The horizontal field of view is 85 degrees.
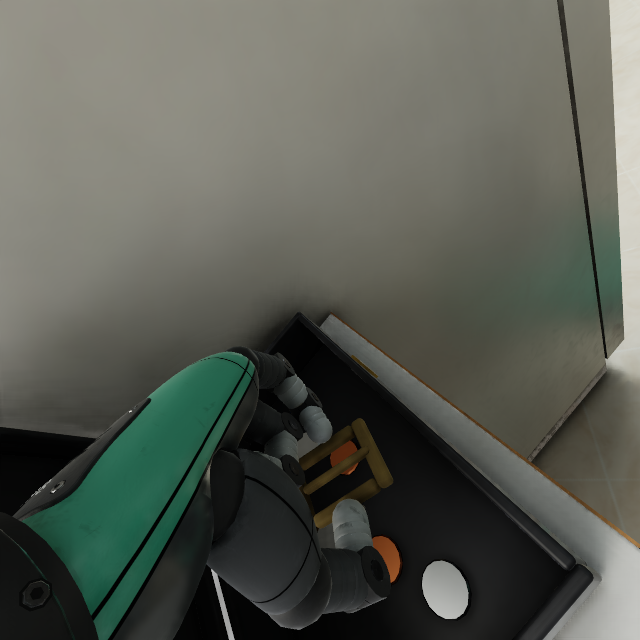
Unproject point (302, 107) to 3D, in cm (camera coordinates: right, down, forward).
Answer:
(-1.3, -16.2, 26.2)

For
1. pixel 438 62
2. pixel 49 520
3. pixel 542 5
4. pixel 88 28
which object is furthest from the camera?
pixel 542 5

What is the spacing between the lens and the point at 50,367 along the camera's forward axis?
0.819ft

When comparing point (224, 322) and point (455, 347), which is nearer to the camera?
point (224, 322)

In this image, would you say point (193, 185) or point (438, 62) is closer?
point (193, 185)

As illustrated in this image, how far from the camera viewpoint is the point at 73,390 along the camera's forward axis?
0.867 ft

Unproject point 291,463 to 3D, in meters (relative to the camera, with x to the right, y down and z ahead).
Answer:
(-0.012, 0.062, 0.150)

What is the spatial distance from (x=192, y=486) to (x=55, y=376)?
9.47 inches

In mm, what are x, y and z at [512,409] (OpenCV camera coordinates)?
(398, 185, 714)

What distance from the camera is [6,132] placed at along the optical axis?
0.624 feet

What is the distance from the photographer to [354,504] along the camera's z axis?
0.486 feet

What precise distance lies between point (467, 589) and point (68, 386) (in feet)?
0.956

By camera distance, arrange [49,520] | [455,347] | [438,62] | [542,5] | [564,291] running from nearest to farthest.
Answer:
1. [49,520]
2. [438,62]
3. [542,5]
4. [455,347]
5. [564,291]

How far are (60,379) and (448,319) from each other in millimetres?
428

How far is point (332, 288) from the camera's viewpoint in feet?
1.144

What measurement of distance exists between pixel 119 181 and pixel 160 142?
0.121 ft

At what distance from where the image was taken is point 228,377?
0.116 m

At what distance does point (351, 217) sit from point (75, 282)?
0.746 feet

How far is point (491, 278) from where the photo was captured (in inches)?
18.94

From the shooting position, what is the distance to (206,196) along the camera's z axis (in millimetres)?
255

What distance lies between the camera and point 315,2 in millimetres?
238

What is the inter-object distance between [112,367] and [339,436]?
0.649ft

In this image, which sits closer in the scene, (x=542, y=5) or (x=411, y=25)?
(x=411, y=25)
